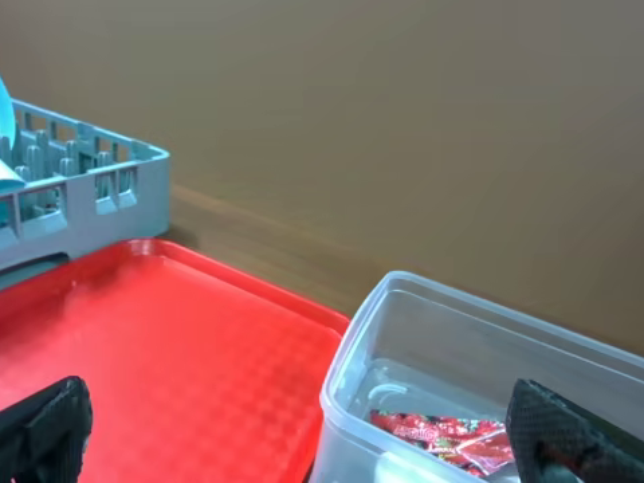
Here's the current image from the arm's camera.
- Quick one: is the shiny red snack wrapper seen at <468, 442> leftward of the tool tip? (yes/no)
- No
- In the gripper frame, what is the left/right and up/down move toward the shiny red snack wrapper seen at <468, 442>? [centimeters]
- Right: 12.6cm, down: 20.0cm
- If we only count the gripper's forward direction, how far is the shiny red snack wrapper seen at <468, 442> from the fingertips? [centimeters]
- 16.0cm
